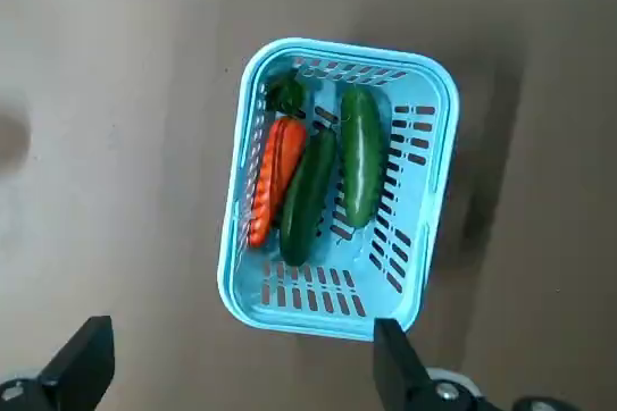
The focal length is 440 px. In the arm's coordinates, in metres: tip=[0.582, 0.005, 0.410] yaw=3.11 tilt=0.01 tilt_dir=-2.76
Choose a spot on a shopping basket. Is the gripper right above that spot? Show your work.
Shopping basket: at (423, 223)
Going straight down, the gripper lands at: (262, 178)
Error right in the image: about 0.156 m
Error up in the image: about -0.031 m
Image right, in the arm's axes = (cos(yaw), sin(yaw)) = (cos(3.11), sin(3.11)) = (-1.000, 0.032)
Image up, in the arm's axes = (-sin(yaw), cos(yaw)) = (-0.032, -1.000)
Move = error right * image right + error up * image up = 0.156 * (-1.000, 0.032) + (-0.031) * (-0.032, -1.000) = (-0.155, 0.036) m
New position = tip + move = (0.582, 0.005) + (-0.155, 0.036) = (0.427, 0.041) m
Distance to move = sqrt((-0.155)^2 + 0.036^2) = 0.159 m
Lined up (within 0.02 m)? 0.159 >= 0.02, so no
